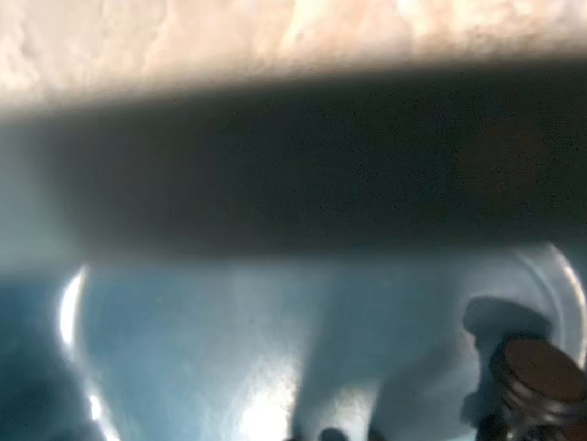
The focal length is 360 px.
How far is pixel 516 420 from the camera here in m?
0.067

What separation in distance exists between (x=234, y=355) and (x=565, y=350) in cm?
8.0

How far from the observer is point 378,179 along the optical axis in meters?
0.073

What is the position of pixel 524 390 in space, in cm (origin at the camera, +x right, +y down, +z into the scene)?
(4.5, 3.1, 6.2)

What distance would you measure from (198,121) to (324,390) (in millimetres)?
68

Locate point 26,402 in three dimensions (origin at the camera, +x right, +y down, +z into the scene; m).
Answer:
(-0.067, 0.043, 0.094)

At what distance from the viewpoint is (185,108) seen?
81mm

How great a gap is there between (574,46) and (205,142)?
0.235 ft

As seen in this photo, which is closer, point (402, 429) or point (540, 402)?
point (540, 402)

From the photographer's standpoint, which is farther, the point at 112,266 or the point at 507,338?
the point at 112,266

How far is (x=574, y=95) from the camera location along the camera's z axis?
60 millimetres

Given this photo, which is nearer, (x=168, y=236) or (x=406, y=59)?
(x=406, y=59)

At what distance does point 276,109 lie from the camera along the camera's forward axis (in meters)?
0.075

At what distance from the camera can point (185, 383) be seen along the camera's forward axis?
0.100 m

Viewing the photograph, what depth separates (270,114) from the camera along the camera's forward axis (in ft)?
0.248

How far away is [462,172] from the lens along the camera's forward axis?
69 millimetres

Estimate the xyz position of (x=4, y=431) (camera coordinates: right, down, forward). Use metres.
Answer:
(-0.069, 0.047, 0.089)

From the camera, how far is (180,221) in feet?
0.288

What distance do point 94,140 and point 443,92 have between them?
0.250 feet

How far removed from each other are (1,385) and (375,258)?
9.2 centimetres

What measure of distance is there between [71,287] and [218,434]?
0.055 m
